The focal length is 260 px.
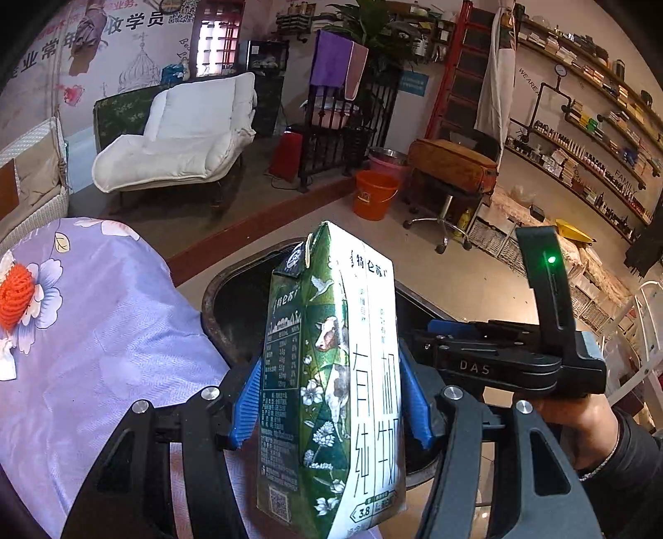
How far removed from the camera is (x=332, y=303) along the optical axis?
92 millimetres

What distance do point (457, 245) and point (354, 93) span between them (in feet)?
3.925

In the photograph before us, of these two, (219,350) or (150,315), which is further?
(219,350)

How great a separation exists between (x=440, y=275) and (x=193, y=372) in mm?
1353

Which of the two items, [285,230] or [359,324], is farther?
[285,230]

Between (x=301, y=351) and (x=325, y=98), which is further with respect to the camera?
(x=325, y=98)

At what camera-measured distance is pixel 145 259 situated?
0.740ft

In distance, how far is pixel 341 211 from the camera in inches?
64.63

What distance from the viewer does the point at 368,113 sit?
172.2 cm

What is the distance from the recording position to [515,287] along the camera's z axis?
54.09 inches

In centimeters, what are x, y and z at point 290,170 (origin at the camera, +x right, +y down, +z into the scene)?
(-27.0, -68.6, 149.3)

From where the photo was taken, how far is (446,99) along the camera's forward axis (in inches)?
52.06

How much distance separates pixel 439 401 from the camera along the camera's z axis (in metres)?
0.074

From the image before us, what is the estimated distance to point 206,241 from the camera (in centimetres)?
100.5

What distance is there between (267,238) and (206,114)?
0.954 m

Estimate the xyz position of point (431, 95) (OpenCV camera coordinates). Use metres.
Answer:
(0.761, -1.422, 1.491)

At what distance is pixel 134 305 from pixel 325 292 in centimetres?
17.8

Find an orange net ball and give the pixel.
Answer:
[17, 297]
